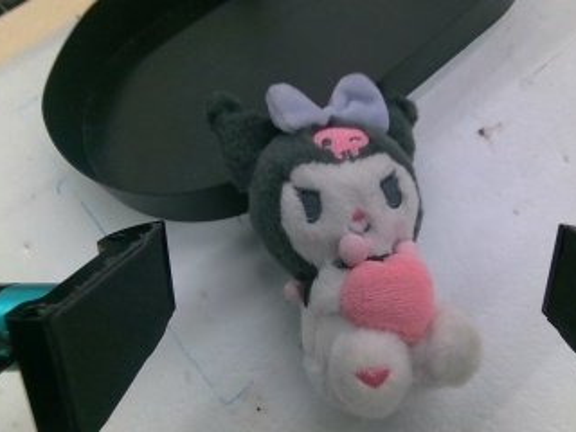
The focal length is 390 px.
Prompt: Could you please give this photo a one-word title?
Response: Plush

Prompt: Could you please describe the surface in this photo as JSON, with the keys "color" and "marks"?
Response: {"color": "white", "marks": "thin blue lines and a few small dark specks"}

Prompt: Tell me how far into the scene the plush toy located at (x=357, y=242) sits, measured from the camera. Answer in a sentence.
Response: The plush toy located at (x=357, y=242) has a depth from the camera of 116 mm.

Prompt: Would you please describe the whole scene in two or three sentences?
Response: A black and white plush character with a lilac bow and a pink heart lies on a white surface, leaning against a dark tray with rounded ends. The black jaws of a gripper are visible at the left and right edges of the view.

